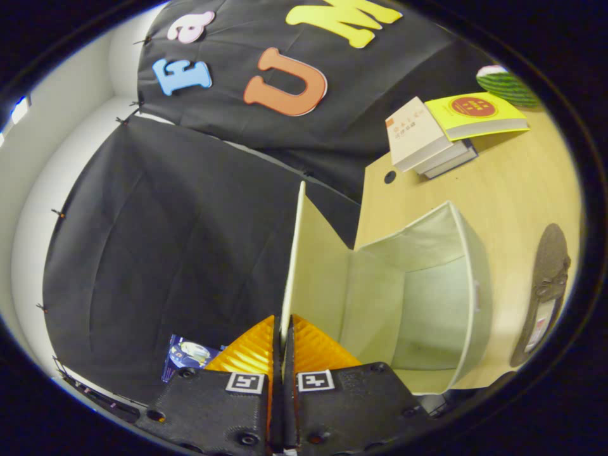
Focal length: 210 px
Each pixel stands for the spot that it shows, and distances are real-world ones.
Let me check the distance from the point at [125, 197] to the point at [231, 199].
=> 58.8 cm.
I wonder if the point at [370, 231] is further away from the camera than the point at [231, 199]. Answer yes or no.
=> No.
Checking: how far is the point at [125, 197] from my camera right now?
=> 76.4 cm.
